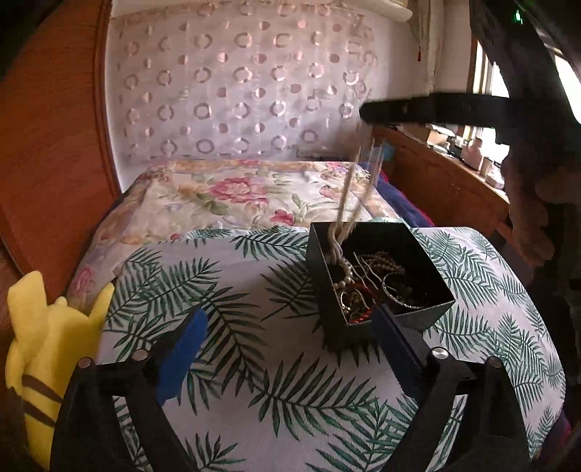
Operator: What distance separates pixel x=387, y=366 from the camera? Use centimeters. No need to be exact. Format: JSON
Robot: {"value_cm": 18}
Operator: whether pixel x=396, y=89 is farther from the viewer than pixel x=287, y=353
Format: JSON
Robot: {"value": true}
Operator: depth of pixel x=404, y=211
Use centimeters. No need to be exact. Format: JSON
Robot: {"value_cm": 98}
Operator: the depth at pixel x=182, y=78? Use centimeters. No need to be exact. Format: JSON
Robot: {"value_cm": 125}
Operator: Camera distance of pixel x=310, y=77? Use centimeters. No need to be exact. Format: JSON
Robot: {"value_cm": 149}
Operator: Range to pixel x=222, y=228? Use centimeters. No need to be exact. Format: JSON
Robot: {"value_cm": 74}
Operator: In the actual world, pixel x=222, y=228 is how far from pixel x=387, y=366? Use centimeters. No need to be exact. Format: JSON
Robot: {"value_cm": 68}
